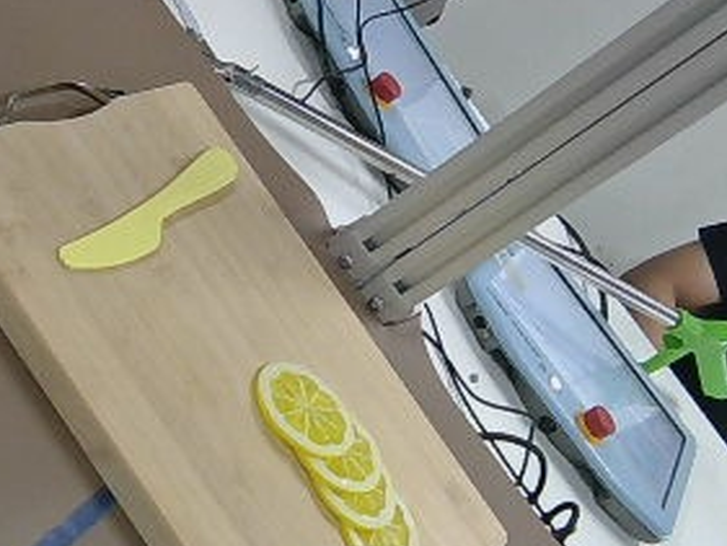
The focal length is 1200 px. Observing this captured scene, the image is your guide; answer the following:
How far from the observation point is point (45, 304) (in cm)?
51.0

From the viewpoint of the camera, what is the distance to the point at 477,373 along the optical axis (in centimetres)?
104.9

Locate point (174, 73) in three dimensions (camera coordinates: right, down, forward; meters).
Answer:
(-0.117, -0.123, 0.732)

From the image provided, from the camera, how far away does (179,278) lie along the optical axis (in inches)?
23.36

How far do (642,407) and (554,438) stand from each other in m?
0.181

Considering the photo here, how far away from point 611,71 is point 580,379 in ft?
1.776

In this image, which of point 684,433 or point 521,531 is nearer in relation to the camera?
point 521,531

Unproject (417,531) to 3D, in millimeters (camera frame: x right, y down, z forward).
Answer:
(28, 135, 633)

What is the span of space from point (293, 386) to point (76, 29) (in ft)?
0.805

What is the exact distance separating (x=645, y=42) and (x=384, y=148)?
0.431 m

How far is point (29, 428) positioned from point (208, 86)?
1.043ft

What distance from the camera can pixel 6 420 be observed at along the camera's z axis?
48.3 cm

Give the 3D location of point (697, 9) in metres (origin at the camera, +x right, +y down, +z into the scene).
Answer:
(0.171, -0.136, 0.630)

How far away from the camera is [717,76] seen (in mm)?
636

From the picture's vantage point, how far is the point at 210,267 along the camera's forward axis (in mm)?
617

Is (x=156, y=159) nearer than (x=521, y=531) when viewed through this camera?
Yes

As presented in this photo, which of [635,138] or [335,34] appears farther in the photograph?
[335,34]

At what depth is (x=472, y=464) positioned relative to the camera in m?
0.742

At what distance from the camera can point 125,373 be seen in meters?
0.526

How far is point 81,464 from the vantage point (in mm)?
501

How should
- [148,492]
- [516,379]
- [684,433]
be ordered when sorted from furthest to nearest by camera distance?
[684,433] > [516,379] > [148,492]

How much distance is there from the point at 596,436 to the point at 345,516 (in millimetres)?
546

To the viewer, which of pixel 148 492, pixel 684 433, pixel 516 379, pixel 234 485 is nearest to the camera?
pixel 148 492
